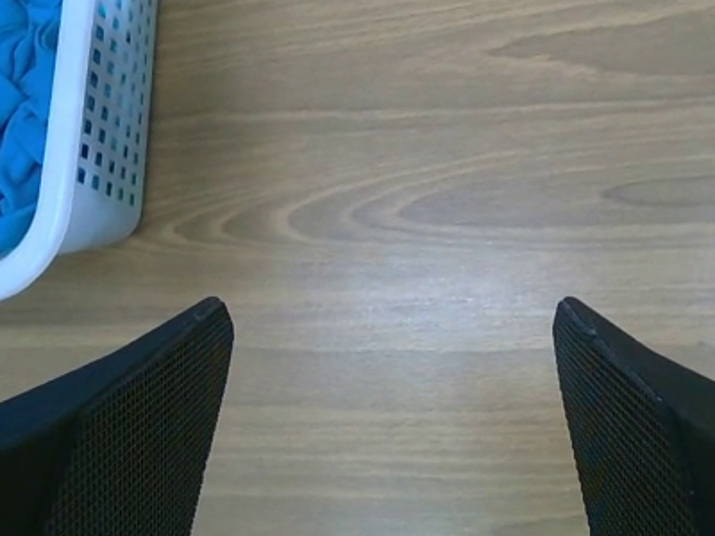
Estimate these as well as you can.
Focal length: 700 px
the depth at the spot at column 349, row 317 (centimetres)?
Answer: 33.8
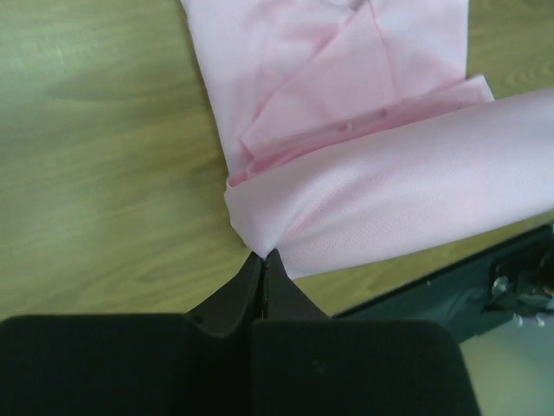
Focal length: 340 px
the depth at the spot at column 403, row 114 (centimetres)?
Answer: 28.2
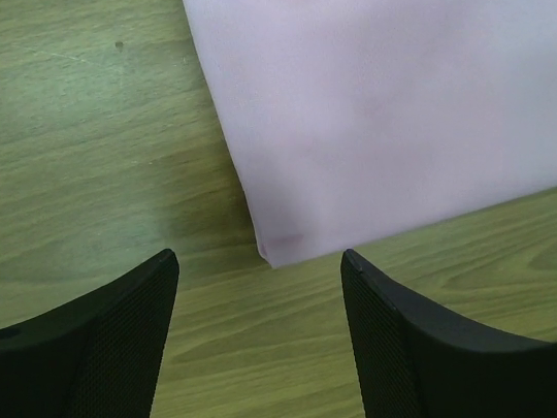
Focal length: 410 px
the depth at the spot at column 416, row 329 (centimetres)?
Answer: 7.7
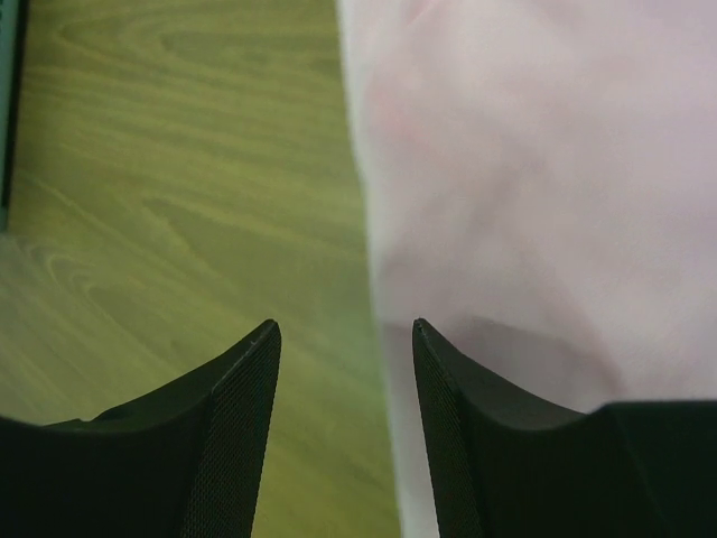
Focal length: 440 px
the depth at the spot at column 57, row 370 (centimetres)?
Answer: 32.9
